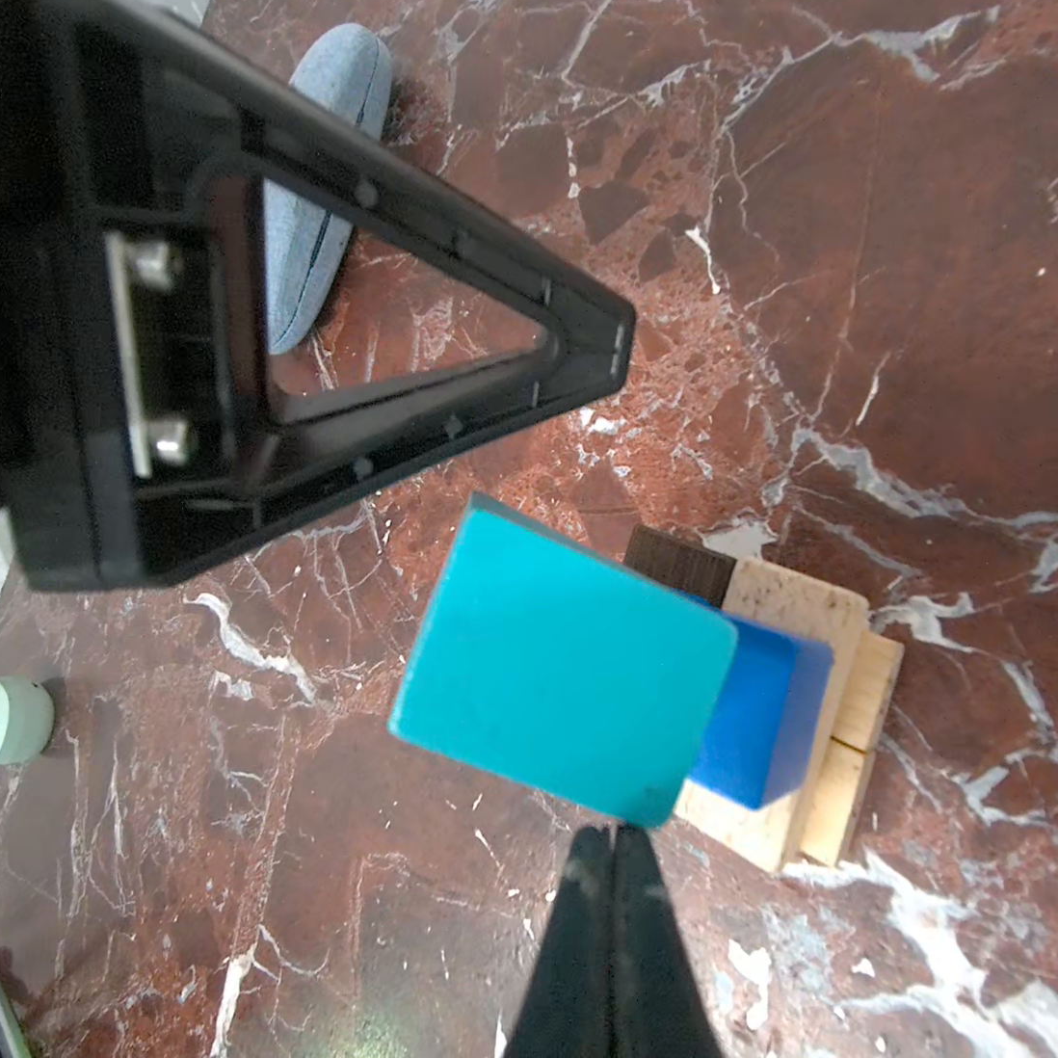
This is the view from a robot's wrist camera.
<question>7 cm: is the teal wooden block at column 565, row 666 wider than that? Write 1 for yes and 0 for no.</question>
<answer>0</answer>
